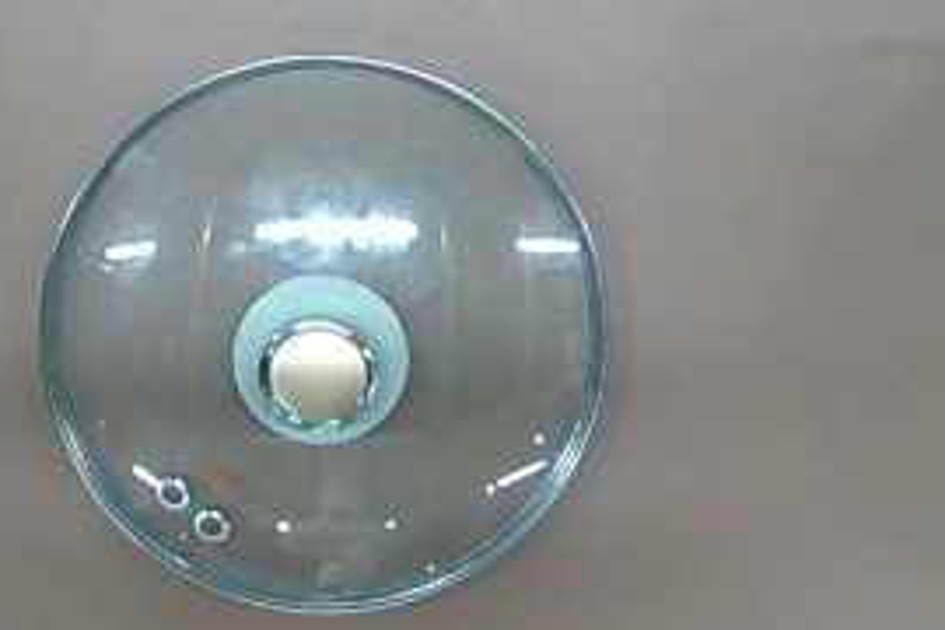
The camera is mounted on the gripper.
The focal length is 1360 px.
Question: Can the hand, opened 8 centimeters, get around the tan knob?
Answer: Yes

Question: From this vantage point, how far off is the tan knob?
Answer: 51.6 centimeters

